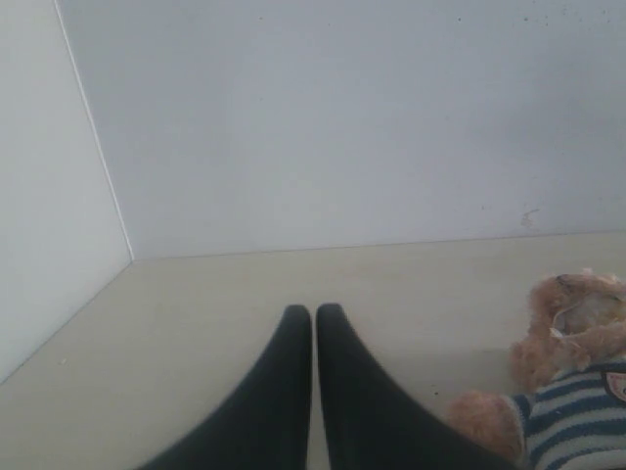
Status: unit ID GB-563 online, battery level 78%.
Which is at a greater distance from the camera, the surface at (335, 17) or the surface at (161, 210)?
surface at (161, 210)
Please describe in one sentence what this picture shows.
The picture shows a fluffy, brownish plush toy with striped fabric lying at the right of a plain beige surface bounded by pale walls, with dark gripper fingers in the foreground.
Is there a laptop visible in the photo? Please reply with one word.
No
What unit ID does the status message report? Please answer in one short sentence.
The reported unit ID is GB-563.
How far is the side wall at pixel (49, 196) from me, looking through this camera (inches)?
22.8
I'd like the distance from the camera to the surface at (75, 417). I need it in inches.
17.3
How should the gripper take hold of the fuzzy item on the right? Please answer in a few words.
Gently, by its soft body.
